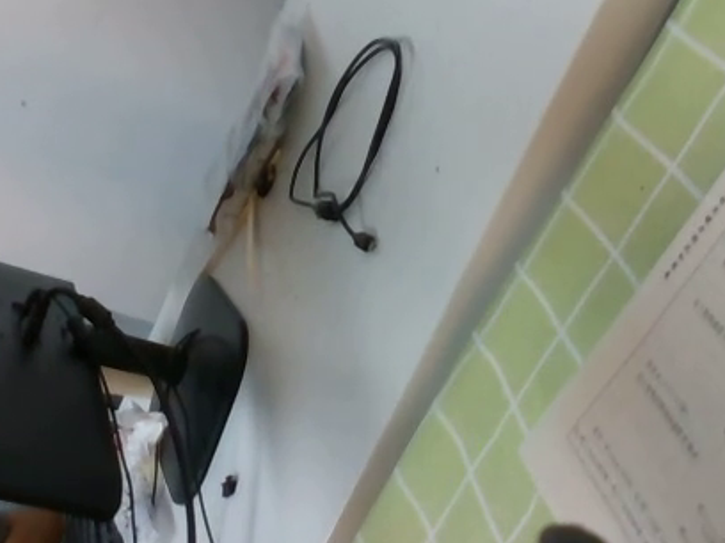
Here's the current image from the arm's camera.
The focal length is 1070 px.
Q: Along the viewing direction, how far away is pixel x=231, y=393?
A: ~1.01 m
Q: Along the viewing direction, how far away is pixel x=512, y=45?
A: ~0.64 m
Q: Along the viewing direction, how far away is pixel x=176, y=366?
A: ~1.15 m
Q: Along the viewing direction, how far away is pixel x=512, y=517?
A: ~0.46 m
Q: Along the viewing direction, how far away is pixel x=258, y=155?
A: ~1.15 m
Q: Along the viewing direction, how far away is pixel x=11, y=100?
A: ~1.43 m
